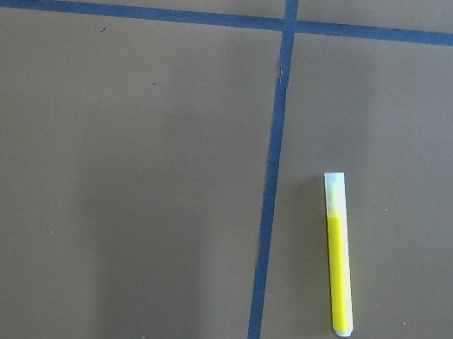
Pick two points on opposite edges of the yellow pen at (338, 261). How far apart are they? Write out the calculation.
Physical size: about 13.6 cm
Endpoints: (333, 172), (343, 337)
Size in the image = sqrt((343 - 333)^2 + (337 - 172)^2) = 165 px
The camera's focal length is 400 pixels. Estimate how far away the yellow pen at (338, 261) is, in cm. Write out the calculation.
Depth = focal length * physical size / size in the image = 400 * 13.6 / 165 = 33.0 cm
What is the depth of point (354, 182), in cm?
33.3
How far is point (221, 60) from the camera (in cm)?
34.2
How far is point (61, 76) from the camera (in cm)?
35.1
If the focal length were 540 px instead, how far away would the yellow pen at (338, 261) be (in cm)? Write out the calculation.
Depth = focal length * physical size / size in the image = 540 * 13.6 / 165 = 44.5 cm
